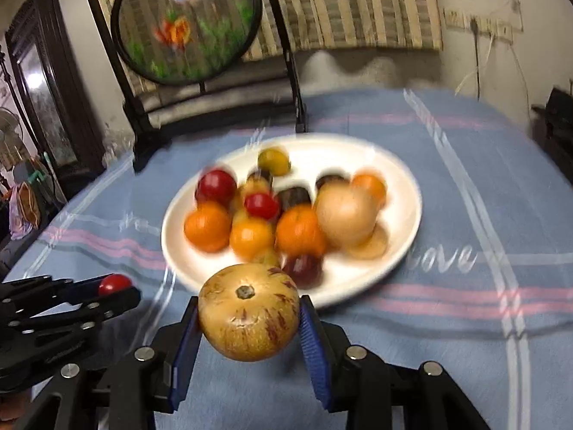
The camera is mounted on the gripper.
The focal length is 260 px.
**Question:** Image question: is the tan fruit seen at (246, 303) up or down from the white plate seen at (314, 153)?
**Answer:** down

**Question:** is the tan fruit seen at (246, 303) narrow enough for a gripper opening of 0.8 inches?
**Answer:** no

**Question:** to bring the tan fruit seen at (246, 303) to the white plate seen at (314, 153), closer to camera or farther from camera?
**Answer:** farther

